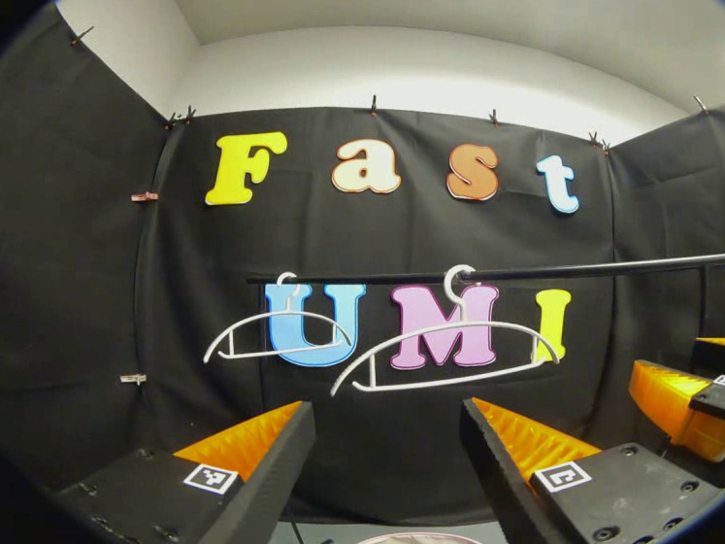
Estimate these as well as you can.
**which of the spot at pixel 178,71 and the spot at pixel 482,229 does the camera see from farther away**
spot at pixel 178,71

**Quick one: depth of the spot at pixel 355,208 (cm)?**
101.4

**What's the camera's distance to the spot at pixel 471,207 (cm)?**
102.7

